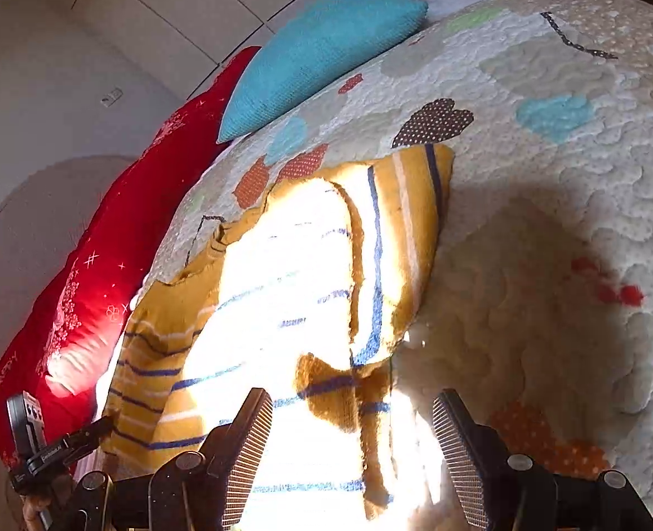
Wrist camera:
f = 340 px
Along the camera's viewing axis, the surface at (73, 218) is 1314mm out.
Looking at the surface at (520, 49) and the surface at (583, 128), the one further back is the surface at (520, 49).
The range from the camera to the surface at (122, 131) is 1675mm.
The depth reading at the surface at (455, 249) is 174mm.
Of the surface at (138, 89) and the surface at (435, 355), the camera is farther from the surface at (138, 89).
